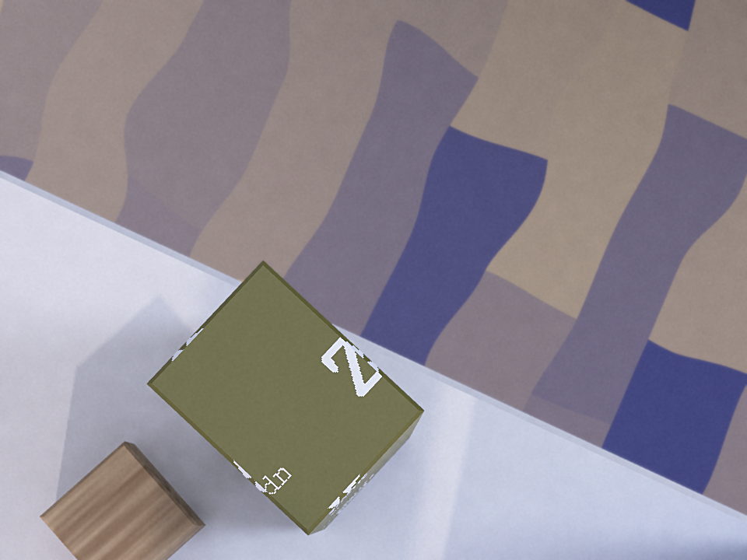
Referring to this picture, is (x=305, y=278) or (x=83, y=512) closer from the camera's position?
(x=83, y=512)

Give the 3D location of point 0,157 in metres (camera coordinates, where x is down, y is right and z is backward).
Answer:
(-0.071, -0.215, -1.440)

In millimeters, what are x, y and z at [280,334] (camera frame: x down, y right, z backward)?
(11, -18, -492)

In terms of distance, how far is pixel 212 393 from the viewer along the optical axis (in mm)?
491

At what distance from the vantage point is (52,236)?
682 mm

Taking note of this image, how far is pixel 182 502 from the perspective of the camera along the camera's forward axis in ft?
2.166

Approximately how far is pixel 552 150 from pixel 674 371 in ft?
0.476

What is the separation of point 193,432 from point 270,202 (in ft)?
2.510

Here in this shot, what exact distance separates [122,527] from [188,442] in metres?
0.040

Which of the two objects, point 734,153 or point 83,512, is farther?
point 734,153

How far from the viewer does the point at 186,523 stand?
0.646m

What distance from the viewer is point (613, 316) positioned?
143.2 cm

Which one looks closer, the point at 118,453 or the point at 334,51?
the point at 118,453

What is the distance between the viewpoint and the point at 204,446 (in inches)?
26.66

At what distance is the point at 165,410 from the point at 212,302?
0.032 m

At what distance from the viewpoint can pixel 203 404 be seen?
491mm

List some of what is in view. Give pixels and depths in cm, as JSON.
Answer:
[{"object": "cube", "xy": [123, 512], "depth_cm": 64.6}]

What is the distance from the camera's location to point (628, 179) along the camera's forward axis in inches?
56.67
